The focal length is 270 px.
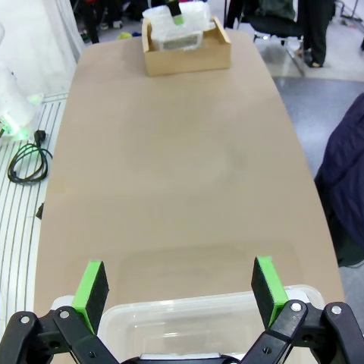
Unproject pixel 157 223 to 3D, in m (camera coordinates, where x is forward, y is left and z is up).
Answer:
(0.530, 0.048, -0.081)

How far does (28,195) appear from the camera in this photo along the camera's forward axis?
2.405 ft

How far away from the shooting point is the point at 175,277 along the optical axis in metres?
0.475

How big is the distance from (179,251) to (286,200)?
24.2 centimetres

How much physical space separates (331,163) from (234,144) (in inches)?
11.61

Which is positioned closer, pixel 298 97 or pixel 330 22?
pixel 298 97

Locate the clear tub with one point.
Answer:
(198, 321)

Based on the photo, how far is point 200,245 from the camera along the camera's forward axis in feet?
1.653

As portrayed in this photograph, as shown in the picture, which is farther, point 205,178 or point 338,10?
point 338,10

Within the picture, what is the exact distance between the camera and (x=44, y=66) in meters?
1.773

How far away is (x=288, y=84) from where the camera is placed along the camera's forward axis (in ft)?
6.804

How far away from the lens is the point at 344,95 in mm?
2023

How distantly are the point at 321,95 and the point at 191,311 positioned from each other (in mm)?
2192

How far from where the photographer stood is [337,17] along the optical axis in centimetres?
290.8

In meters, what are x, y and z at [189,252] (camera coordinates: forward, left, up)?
(0.498, -0.014, -0.129)

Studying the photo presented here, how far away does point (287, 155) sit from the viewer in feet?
1.974

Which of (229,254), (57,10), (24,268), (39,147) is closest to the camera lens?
(229,254)

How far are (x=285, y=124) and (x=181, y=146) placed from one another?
27.0cm
